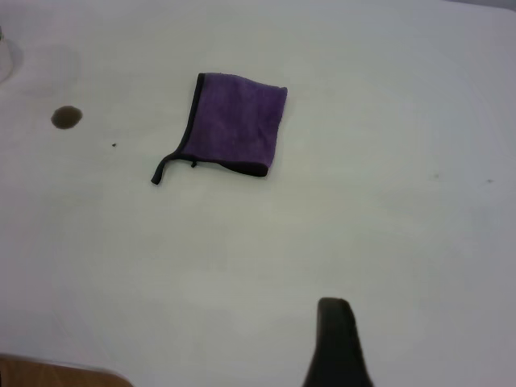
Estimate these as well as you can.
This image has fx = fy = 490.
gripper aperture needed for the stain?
3.4 cm

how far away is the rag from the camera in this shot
57.2 cm

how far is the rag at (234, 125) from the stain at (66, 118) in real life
20.0 cm

